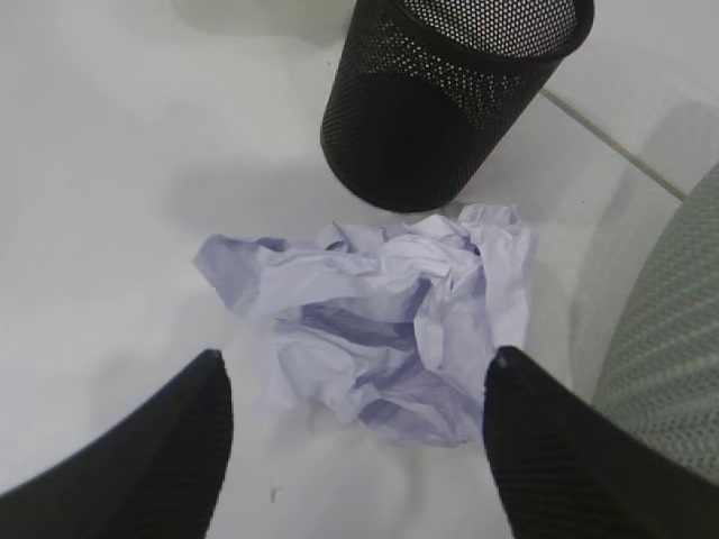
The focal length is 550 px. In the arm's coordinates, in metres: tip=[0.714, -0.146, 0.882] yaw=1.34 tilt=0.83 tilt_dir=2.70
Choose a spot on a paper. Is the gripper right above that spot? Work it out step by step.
Paper: pixel (382, 327)
Going straight down, the gripper lands at: (306, 400)
Offset right in the picture ~ 0.027 m
Offset up in the picture ~ 0.026 m
Picture right, in the arm's axes = (cos(yaw), sin(yaw)) = (cos(1.34), sin(1.34)) = (0.229, 0.973)
Picture up, in the arm's axes = (-sin(yaw), cos(yaw)) = (-0.973, 0.229)
Move = offset right * picture right + offset up * picture up = 0.027 * (0.229, 0.973) + 0.026 * (-0.973, 0.229) = (-0.019, 0.032) m
Target = tip + move = (0.714, -0.146) + (-0.019, 0.032) = (0.695, -0.114) m
Length of the move = sqrt((-0.019)**2 + 0.032**2) = 0.037 m
Lined up (within 0.02 m)? 0.037 >= 0.02, so no
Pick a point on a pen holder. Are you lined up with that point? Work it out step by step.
Pen holder: pixel (449, 91)
Going straight down, the gripper lands at: (306, 400)
Offset right in the picture ~ 0.041 m
Offset up in the picture ~ 0.098 m
Picture right, in the arm's axes = (cos(yaw), sin(yaw)) = (cos(1.34), sin(1.34)) = (0.229, 0.973)
Picture up, in the arm's axes = (-sin(yaw), cos(yaw)) = (-0.973, 0.229)
Move = offset right * picture right + offset up * picture up = 0.041 * (0.229, 0.973) + 0.098 * (-0.973, 0.229) = (-0.086, 0.062) m
Target = tip + move = (0.714, -0.146) + (-0.086, 0.062) = (0.628, -0.084) m
Length of the move = sqrt((-0.086)**2 + 0.062**2) = 0.106 m
Lined up (within 0.02 m)? 0.106 >= 0.02, so no
